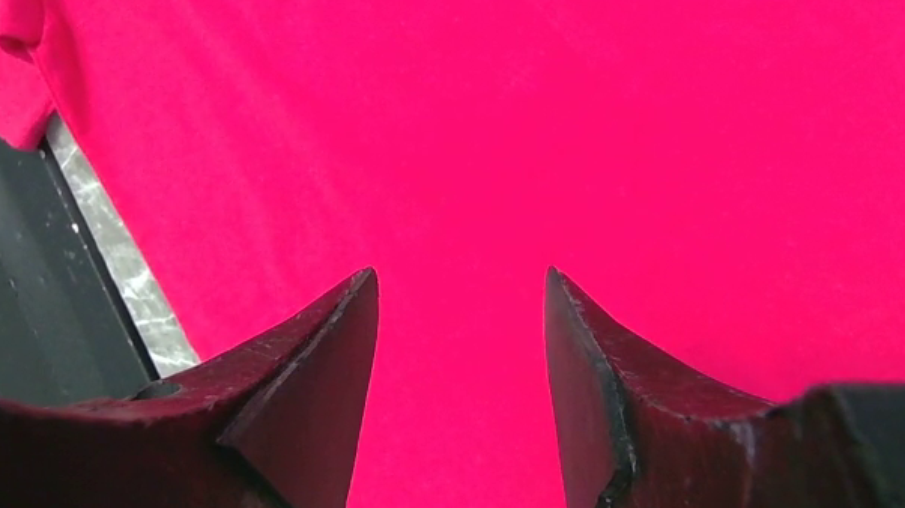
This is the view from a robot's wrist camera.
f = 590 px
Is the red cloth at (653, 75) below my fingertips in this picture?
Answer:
no
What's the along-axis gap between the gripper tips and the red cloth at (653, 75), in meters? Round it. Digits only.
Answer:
0.13
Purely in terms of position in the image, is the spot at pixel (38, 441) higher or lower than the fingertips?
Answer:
lower
